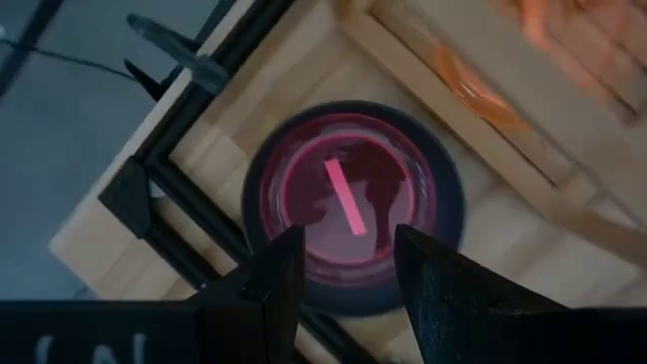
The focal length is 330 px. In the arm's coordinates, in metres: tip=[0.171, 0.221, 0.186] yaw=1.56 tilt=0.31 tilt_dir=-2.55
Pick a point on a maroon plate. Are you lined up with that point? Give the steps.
Maroon plate: pixel (349, 192)
Going straight down, the gripper lands at: (376, 186)
Gap right in the picture ≈ -0.025 m
Gap up in the picture ≈ -0.005 m
Picture right, in the arm's axes = (cos(yaw), sin(yaw)) = (cos(1.56), sin(1.56)) = (0.011, 1.000)
Picture up, in the arm's axes = (-sin(yaw), cos(yaw)) = (-1.000, 0.011)
Move = gap right * picture right + gap up * picture up = -0.025 * (0.011, 1.000) + (-0.005) * (-1.000, 0.011) = (0.005, -0.025) m
New position = tip + move = (0.171, 0.221) + (0.005, -0.025) = (0.176, 0.196) m
Length of the move = sqrt(0.005^2 + (-0.025)^2) = 0.025 m
Lined up (within 0.02 m)? 0.025 >= 0.02, so no
